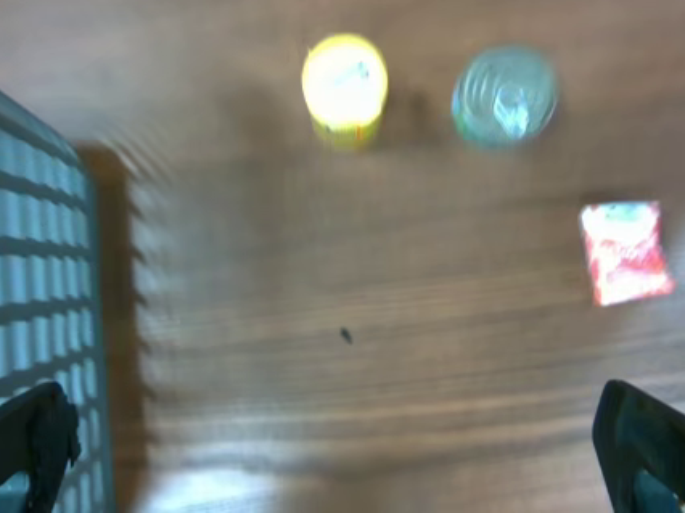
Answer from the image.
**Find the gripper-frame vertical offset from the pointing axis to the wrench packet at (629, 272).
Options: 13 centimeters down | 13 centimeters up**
13 centimeters down

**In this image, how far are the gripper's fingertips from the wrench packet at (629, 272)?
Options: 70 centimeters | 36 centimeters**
36 centimeters

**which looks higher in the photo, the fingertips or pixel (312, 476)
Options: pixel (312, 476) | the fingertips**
the fingertips

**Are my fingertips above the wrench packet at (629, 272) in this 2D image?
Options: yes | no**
no

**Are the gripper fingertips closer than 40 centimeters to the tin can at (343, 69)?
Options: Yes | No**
Yes

